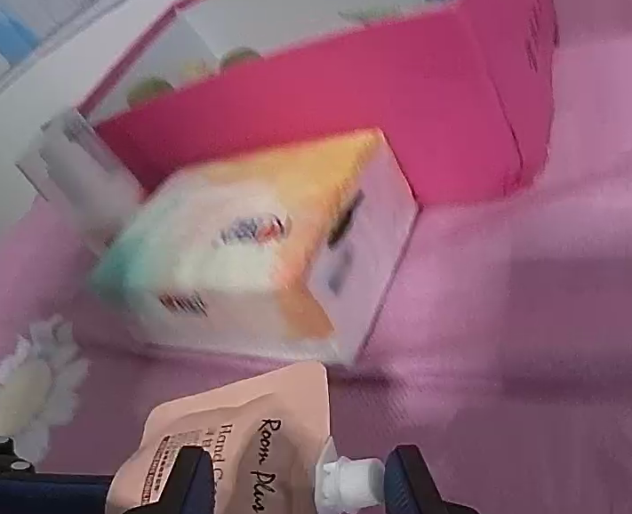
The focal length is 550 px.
Of the point at (129, 485) and the point at (307, 35), which one is farther from the camera?
Answer: My answer is the point at (307, 35).
how far past the point at (587, 279) is the point at (100, 400), depth-wise
(Unit: inches)
Answer: By about 3.5 inches.
Along the viewing direction, how far away is the point at (264, 73) (inches)?
Answer: The depth is 8.6 inches.
From the point at (307, 35), how far is the point at (129, 485) (inches)?
Answer: Looks like 13.9 inches.
What's the camera depth reading for the point at (344, 66) (inches)?
Answer: The camera is 7.9 inches from the point at (344, 66).
How far away does the point at (301, 12) sit from the point where this was shot (inches)?
Answer: Around 15.1 inches.
